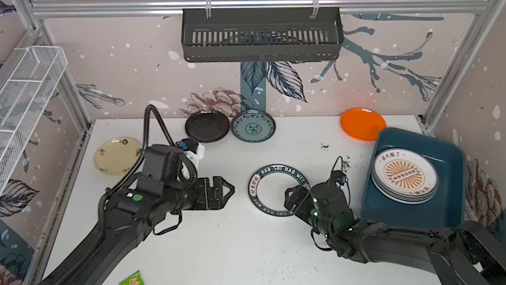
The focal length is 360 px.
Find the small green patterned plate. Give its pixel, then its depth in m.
(250, 124), 1.211 m
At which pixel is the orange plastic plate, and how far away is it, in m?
(365, 124), 1.205 m
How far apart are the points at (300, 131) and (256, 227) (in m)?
0.379
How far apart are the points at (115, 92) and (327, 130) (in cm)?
71.1
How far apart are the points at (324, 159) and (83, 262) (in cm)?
80.9
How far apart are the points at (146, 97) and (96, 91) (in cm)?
15.8
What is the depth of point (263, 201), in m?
1.023
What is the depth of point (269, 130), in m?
1.193
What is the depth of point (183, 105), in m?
1.227
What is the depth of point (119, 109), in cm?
123.3
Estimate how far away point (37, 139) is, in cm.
101.4
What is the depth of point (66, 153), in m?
1.176
